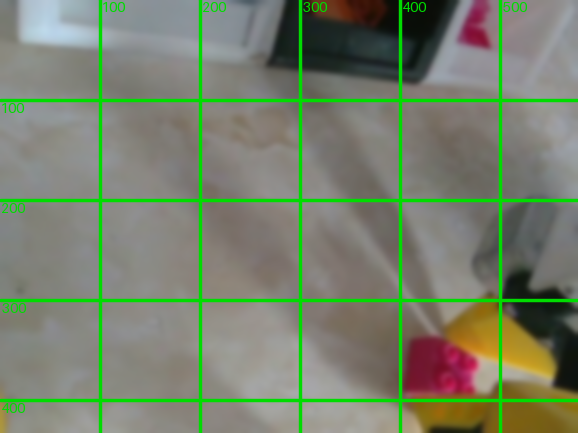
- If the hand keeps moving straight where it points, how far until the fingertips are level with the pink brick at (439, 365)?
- Along the gripper's pointing direction, the pink brick at (439, 365) lies ahead of the fingertips by 132 mm.
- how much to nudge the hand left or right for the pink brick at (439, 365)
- The left/right displacement of the pink brick at (439, 365) relative to the tool tip is 106 mm to the right.
